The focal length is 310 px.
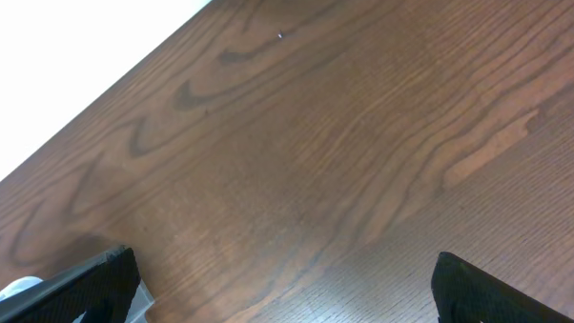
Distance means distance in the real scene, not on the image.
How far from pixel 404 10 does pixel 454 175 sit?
193 mm

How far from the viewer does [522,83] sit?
32.8 centimetres

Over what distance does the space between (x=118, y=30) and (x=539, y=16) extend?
0.477 metres

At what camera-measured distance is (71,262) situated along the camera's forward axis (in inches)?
16.25

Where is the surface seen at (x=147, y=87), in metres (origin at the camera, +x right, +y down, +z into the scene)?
(-0.185, -0.098, 0.404)

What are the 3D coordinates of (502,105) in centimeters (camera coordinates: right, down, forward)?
(22.9, -6.0, 33.0)

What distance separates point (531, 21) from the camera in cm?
32.9

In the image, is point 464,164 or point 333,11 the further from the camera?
point 333,11

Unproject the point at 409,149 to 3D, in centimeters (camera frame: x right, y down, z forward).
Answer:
(13.5, -1.4, 34.5)

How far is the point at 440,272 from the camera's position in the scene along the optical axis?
8.9 cm

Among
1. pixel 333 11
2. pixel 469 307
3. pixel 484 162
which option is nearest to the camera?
pixel 469 307

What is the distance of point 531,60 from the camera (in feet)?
1.074

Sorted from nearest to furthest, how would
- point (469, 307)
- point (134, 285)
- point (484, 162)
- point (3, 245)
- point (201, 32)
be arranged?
point (469, 307), point (134, 285), point (484, 162), point (201, 32), point (3, 245)

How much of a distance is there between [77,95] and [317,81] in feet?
1.079

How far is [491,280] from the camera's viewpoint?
72 millimetres

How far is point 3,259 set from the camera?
0.432m

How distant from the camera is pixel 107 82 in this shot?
1.354 ft

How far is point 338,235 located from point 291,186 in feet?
0.255

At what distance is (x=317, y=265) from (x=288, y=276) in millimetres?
37

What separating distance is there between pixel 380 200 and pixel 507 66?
196 millimetres

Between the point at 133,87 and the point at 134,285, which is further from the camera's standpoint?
the point at 133,87

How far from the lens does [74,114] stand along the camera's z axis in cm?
42.2

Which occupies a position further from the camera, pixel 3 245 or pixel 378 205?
pixel 3 245
